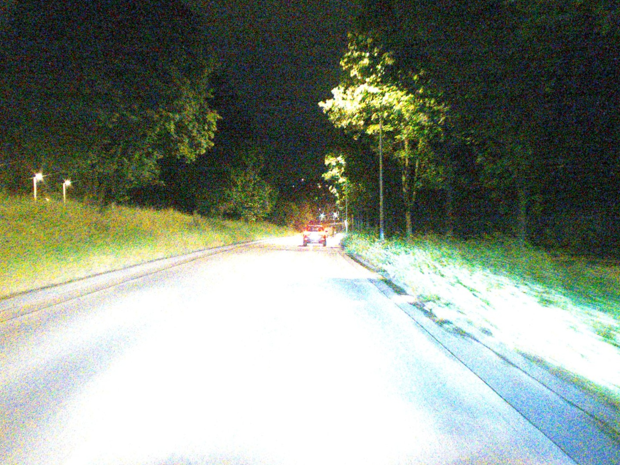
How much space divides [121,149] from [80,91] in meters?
4.41

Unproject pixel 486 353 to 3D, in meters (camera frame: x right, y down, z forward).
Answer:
(2.12, 1.39, 8.66)

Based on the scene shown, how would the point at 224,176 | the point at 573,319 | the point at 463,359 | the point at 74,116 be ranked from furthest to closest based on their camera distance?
the point at 224,176 > the point at 74,116 > the point at 463,359 > the point at 573,319

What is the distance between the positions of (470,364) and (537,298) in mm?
1117

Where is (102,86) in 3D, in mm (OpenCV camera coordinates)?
(-7238, -4854, 25095)

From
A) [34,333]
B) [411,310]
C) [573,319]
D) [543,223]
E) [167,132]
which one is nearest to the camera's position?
[573,319]

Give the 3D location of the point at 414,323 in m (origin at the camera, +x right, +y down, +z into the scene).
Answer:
(1.65, 1.38, 11.44)

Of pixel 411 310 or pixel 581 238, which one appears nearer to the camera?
pixel 411 310

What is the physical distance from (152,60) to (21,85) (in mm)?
4608

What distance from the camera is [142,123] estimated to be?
25615 millimetres

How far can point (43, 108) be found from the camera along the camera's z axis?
2558cm

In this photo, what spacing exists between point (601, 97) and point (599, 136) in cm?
115

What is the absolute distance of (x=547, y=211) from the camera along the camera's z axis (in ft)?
121

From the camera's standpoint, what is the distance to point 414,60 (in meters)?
22.2

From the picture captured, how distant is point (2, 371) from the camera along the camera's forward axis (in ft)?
24.0

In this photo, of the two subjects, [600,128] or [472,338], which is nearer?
[472,338]

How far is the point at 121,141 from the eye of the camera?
1100 inches

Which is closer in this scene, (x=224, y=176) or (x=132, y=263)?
(x=132, y=263)

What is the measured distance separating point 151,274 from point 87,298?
22.9 ft

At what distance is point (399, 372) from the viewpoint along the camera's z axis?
7.54m

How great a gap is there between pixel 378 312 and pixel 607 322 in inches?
252

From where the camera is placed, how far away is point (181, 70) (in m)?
27.9

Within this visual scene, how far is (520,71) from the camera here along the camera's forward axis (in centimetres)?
1760
